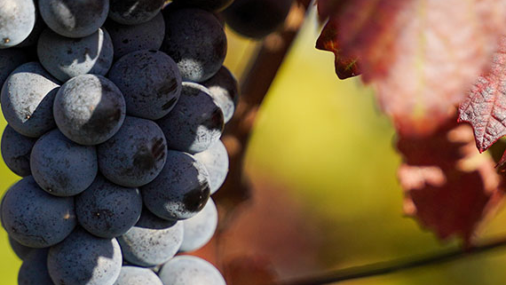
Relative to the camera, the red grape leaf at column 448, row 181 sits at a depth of 0.29 meters.
